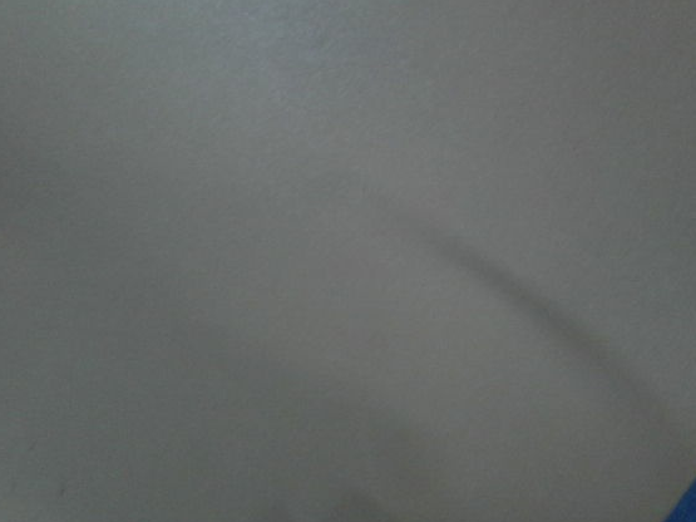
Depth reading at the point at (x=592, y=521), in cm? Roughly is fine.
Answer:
Approximately 20 cm.
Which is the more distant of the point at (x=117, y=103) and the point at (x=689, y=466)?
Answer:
The point at (x=117, y=103).
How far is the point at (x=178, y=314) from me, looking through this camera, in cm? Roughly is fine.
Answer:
Approximately 23 cm.
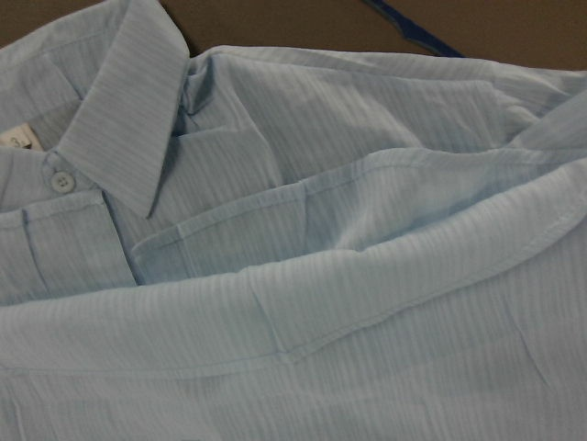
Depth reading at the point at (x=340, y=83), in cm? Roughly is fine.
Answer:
Approximately 23 cm.
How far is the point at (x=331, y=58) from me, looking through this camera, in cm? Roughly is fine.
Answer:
Approximately 23 cm.
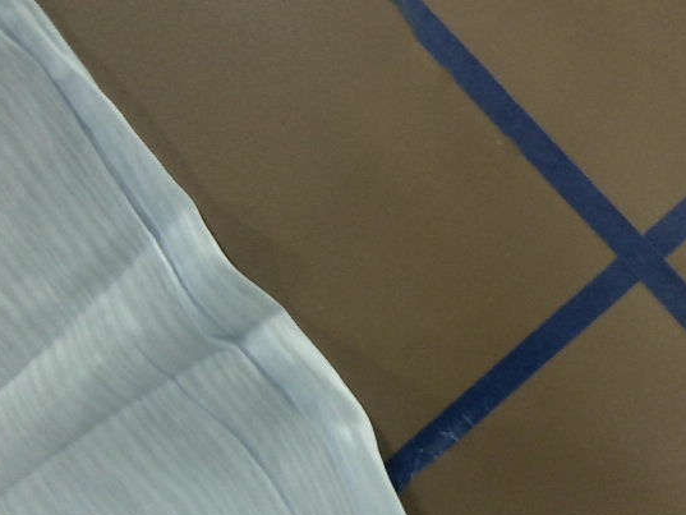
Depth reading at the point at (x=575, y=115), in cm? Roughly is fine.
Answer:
Approximately 19 cm.
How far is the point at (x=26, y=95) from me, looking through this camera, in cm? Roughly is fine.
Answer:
Approximately 21 cm.
